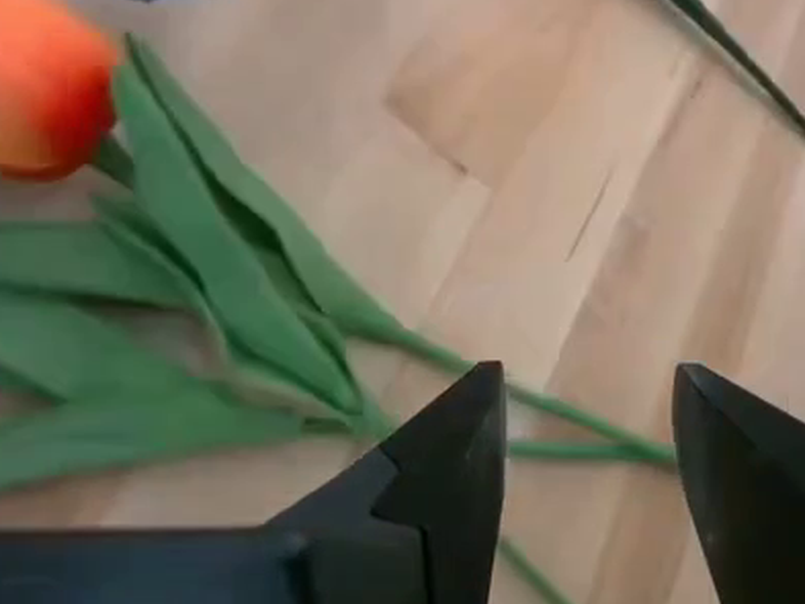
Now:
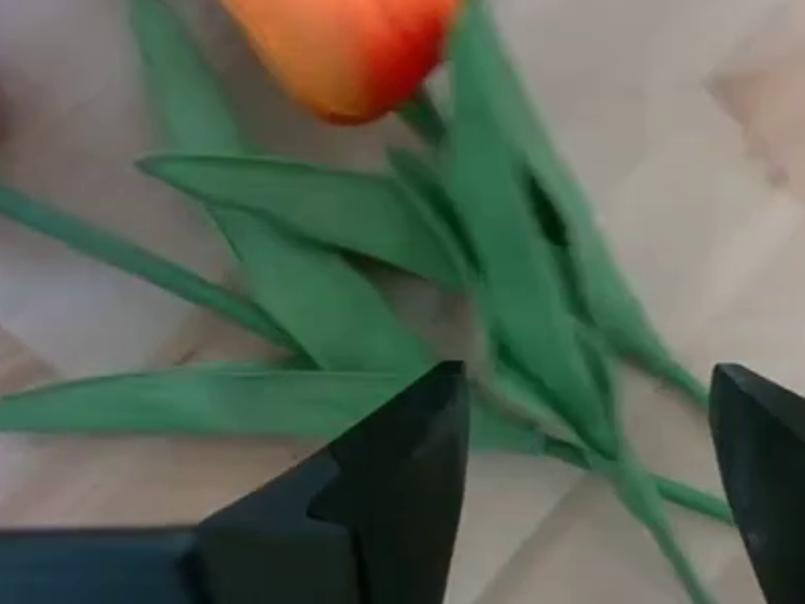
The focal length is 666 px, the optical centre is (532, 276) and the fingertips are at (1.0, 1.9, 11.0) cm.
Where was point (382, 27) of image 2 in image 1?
[49, 91]
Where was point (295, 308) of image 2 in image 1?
[29, 355]
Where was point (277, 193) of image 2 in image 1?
out of view
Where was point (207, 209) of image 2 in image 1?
out of view
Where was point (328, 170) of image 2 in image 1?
[31, 225]
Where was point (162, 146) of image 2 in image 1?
out of view
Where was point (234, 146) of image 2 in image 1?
out of view
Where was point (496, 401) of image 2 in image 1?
[249, 396]
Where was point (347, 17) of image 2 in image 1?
[10, 82]
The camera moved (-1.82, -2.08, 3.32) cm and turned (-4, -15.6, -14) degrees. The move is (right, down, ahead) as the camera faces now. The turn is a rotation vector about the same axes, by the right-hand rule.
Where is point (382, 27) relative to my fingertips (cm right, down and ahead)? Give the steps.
In image 1: (49, 91)
Lens distortion: too large to triangulate
Depth by eye ≈ 9.6 cm
Right of the camera = (x − centre x) × depth / focal length = (382 − 532) × 9.6 / 666 = -2.2 cm
Down from the camera = (y − centre y) × depth / focal length = (27 − 276) × 9.6 / 666 = -3.6 cm
Offset = (right, down, depth) − fingertips = (-2.2, -3.6, 9.6) − (1.0, 1.9, 11.0) = (-3.2, -5.5, -1.4) cm
Between the fingers? no
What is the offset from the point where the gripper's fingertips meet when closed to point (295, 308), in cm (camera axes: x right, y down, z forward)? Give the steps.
In image 1: (29, 355)
Lens distortion: small
Corrected for the turn = (29, 355) rotated by (4, 15.6, 14) degrees = (271, 214)
Shift in y = 214 − 308 = -94 px
Pixels from centre = 214 − 276 = -62 px
Depth = (focal length × move down − pixels from centre × move ahead) / shift = (666 × (-2.08) − (-62) × 3.32) / (-94) = (-1385.28 − (-205.84)) / (-94) = -1179.44 / (-94) = 12.5 cm
Right of the camera = (x − centre x) × depth / focal length = (295 − 532) × 12.5 / 666 = -4.4 cm
Down from the camera = (y − centre y) × depth / focal length = (308 − 276) × 12.5 / 666 = 0.6 cm
Offset = (right, down, depth) − fingertips = (-4.4, 0.6, 12.5) − (1.0, 1.9, 11.0) = (-5.4, -1.3, 1.5) cm
Between the fingers? no
